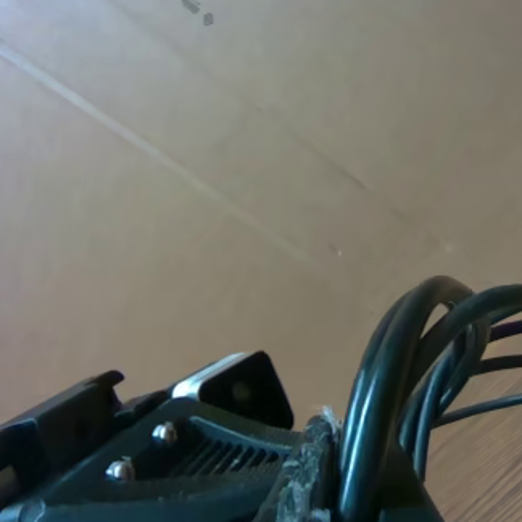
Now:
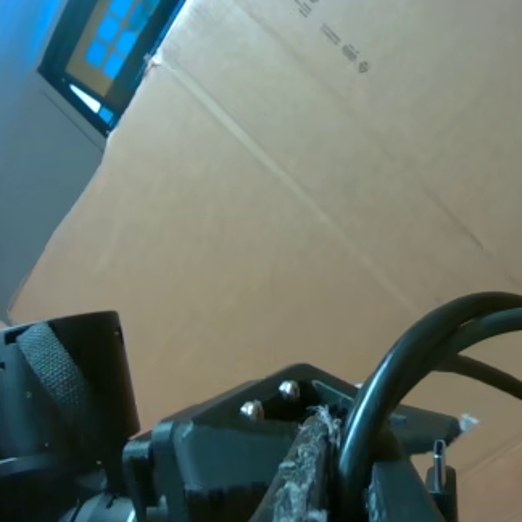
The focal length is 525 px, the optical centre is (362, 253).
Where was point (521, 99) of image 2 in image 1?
[372, 30]
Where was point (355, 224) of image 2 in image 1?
[233, 186]
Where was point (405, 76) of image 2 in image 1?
[252, 22]
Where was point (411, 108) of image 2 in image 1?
[265, 55]
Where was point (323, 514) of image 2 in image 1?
on the gripper
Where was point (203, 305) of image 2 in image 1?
[93, 299]
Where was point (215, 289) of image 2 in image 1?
[101, 279]
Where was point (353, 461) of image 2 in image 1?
on the gripper
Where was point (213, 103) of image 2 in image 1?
[52, 80]
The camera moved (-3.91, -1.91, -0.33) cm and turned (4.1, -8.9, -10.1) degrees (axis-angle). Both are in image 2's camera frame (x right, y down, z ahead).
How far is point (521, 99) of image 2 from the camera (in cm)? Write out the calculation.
Match in image 1: (372, 30)
Lens distortion: small
Without the rotation = (372, 30) rotated by (-4.1, 8.9, 10.1) degrees = (488, 81)
Disparity in x = 488 - 521 = -33 px
Pixels from centre = 488 - 362 = 126 px
Depth = (focal length * move right - pixels from centre * move ahead) / disparity = (525 * (-3.91) - 126 * (-0.33)) / (-33) = (-2052.75 - (-41.58)) / (-33) = -2011.17 / (-33) = 60.9 cm
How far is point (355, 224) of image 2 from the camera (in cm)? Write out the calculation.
Match in image 1: (233, 186)
Lens distortion: small
Without the rotation = (233, 186) rotated by (-4.1, 8.9, 10.1) degrees = (327, 211)
Disparity in x = 327 - 355 = -28 px
Pixels from centre = 327 - 362 = -35 px
Depth = (focal length * move right - pixels from centre * move ahead) / disparity = (525 * (-3.91) - (-35) * (-0.33)) / (-28) = (-2052.75 - 11.55) / (-28) = -2064.3 / (-28) = 73.7 cm
